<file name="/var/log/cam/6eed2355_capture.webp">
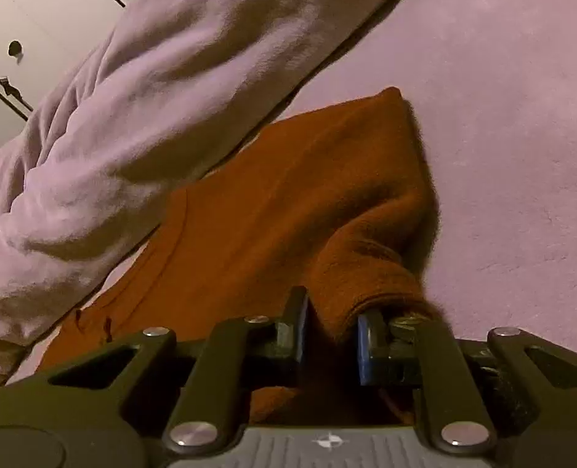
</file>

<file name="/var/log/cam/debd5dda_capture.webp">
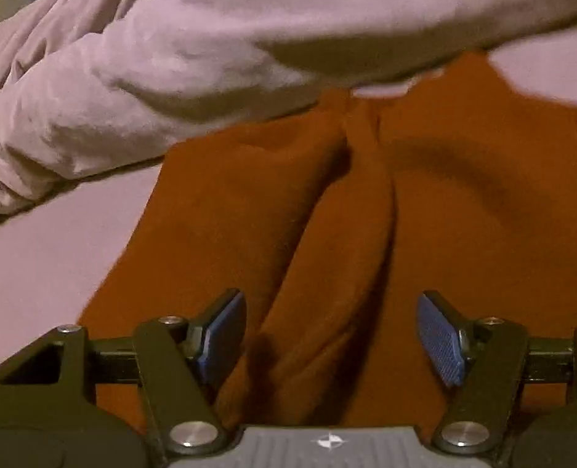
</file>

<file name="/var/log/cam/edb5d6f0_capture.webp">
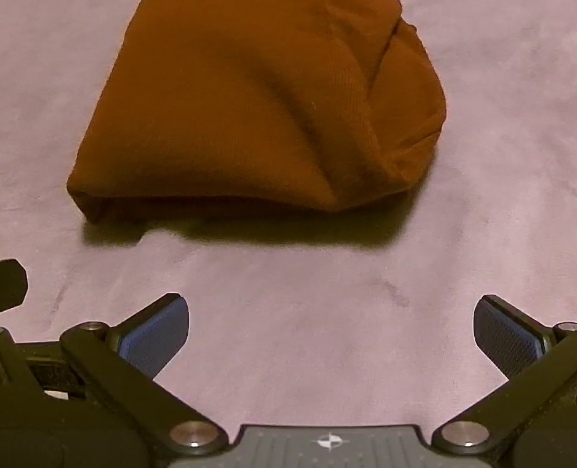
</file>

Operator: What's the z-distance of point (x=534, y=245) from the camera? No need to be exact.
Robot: 10 inches
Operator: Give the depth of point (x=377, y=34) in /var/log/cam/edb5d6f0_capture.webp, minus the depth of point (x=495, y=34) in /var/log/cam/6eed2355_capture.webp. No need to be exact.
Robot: 3 inches
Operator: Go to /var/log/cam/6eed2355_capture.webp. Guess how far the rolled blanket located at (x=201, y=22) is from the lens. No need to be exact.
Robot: 14 inches
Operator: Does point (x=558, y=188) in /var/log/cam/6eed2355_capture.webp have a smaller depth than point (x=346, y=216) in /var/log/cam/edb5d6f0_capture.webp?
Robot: yes
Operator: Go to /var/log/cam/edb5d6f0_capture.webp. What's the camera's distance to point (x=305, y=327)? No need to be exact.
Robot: 10 inches
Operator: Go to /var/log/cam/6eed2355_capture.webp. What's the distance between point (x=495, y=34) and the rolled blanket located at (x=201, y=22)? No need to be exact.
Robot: 9 inches
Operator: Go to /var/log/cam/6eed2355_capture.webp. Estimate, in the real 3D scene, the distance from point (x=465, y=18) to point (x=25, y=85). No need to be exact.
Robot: 93 inches
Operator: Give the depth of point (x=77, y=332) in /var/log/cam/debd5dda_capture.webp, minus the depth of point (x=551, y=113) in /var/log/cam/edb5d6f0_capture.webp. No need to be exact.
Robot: -9 inches
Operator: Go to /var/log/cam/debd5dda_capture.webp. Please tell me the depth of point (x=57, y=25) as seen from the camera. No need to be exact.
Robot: 23 inches
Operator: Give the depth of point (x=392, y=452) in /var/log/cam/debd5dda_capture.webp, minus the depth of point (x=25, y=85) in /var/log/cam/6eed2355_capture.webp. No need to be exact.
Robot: -76 inches
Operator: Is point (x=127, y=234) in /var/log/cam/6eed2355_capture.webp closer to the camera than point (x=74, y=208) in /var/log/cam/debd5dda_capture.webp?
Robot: yes
